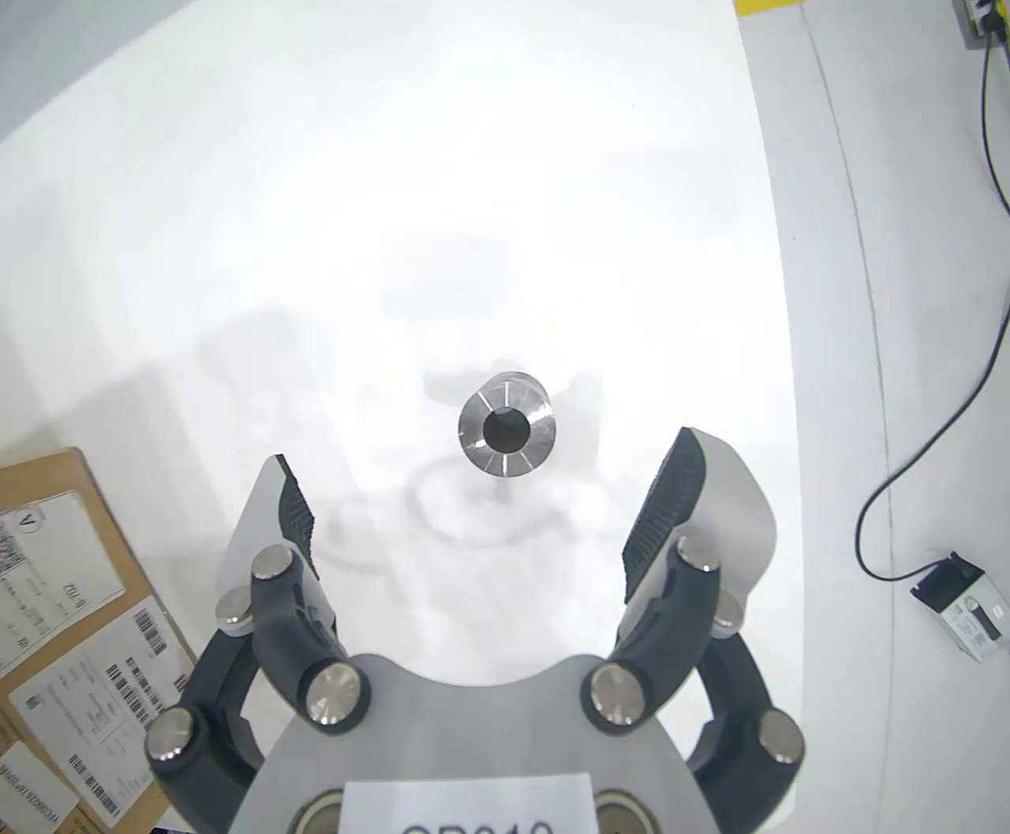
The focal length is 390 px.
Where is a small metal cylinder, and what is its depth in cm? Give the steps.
Pixel: (506, 435)
Opposite edges: (473, 463), (545, 391)
Apparent size = √((545 − 473)² + (463 − 391)²) = 102 px
Physical size ≈ 3.8 cm
Depth = focal length × physical size ÷ apparent size = 390 × 3.8 ÷ 102 = 14.5 cm
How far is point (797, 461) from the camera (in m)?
0.189
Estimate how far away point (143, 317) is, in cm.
20.6
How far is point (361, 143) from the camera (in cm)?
17.5
